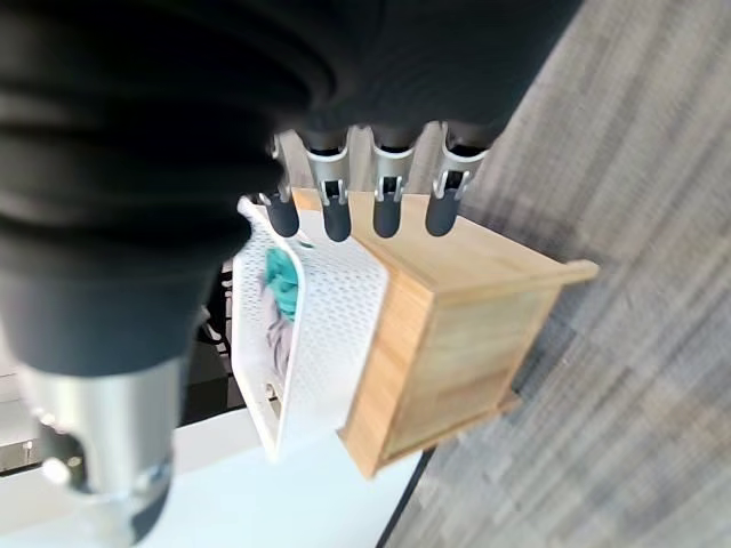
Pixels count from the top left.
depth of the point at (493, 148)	26.1 in.
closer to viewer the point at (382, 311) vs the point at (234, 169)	The point at (234, 169).
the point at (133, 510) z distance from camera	2.8 in.
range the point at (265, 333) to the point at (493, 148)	20.8 in.
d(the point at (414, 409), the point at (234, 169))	20.5 in.
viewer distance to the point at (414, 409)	20.8 in.
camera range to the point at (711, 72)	16.7 in.
